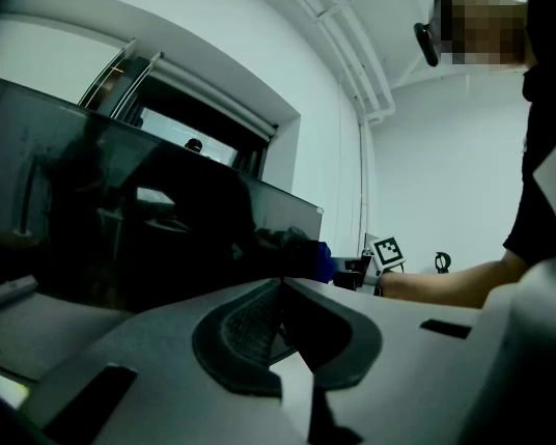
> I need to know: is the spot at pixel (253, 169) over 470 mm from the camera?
yes
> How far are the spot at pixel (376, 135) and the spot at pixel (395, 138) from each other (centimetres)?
about 26.6 cm
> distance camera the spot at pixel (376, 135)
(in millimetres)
about 1644 mm
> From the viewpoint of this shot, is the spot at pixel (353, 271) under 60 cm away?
yes
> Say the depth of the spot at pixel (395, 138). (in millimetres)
about 1469 mm
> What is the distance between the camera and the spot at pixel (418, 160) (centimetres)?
about 128.7 cm
